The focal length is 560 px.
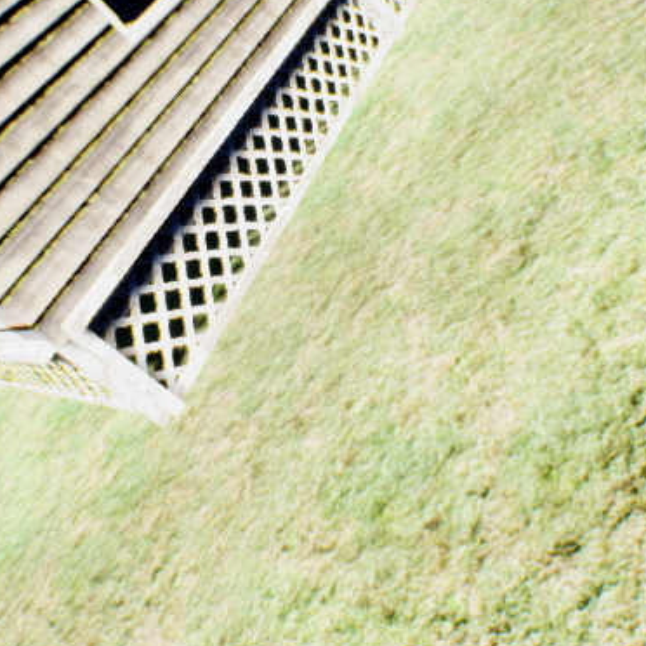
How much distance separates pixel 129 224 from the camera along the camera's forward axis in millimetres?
3829

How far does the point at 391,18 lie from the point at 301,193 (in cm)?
273

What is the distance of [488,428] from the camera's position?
8.14 ft

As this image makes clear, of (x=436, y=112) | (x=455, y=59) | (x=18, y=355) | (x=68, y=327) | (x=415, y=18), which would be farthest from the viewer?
(x=415, y=18)

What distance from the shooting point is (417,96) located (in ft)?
16.0

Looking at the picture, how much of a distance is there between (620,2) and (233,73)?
2925 mm

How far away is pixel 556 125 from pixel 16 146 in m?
3.40

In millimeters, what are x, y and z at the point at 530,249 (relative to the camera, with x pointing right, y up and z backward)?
(1049, 398, -2931)

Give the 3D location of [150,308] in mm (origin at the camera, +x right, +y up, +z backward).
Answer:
(-1847, 176, -5798)

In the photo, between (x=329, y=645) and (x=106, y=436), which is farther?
(x=106, y=436)

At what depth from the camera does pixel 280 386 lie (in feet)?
11.6

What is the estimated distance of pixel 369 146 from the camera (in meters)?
4.87

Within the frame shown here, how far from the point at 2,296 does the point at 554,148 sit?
3.43 meters

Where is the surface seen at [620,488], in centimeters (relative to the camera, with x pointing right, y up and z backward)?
(97, -52, -205)

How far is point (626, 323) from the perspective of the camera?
93.5 inches

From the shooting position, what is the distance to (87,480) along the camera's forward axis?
4352mm

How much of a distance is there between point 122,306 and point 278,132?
2230 mm

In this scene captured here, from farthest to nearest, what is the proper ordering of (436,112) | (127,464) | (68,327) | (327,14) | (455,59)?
(327,14), (455,59), (436,112), (127,464), (68,327)

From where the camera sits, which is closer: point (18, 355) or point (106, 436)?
point (18, 355)

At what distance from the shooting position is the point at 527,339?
262 cm

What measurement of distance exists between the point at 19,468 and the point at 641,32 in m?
6.14

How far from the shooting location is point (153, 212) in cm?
385

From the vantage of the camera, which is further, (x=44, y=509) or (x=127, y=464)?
(x=44, y=509)
